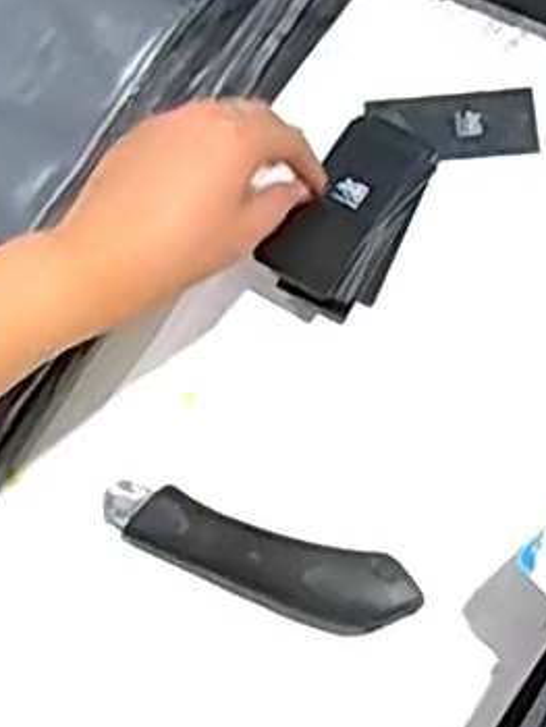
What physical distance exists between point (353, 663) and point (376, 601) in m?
0.034

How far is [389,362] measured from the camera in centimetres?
63.2

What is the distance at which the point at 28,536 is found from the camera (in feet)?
2.020

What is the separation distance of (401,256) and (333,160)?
5.7cm

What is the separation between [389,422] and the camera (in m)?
0.624

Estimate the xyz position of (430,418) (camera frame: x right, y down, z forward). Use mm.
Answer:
(75, 26, 622)

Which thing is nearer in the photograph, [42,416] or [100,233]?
[100,233]

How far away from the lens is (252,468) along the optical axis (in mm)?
626

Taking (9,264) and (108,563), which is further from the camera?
(108,563)

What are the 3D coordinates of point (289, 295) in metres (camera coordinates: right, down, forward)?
(0.008, -0.033, 0.641)

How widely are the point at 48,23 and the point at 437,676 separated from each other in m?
0.369

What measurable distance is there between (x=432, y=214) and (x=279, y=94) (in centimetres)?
10.5

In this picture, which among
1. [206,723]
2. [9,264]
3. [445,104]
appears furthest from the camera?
[445,104]

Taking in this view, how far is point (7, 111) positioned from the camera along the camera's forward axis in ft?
2.159

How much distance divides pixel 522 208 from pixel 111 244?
0.753 ft

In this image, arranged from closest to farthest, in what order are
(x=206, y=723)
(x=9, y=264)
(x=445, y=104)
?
(x=9, y=264) < (x=206, y=723) < (x=445, y=104)

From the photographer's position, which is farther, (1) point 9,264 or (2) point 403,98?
(2) point 403,98

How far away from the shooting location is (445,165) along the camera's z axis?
0.650 metres

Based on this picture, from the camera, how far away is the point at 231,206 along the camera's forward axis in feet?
1.807

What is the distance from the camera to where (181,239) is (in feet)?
1.748

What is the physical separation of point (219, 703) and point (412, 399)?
163 millimetres

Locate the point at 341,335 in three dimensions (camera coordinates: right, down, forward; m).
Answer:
(0.033, -0.014, 0.636)

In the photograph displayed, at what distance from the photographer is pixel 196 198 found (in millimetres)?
539
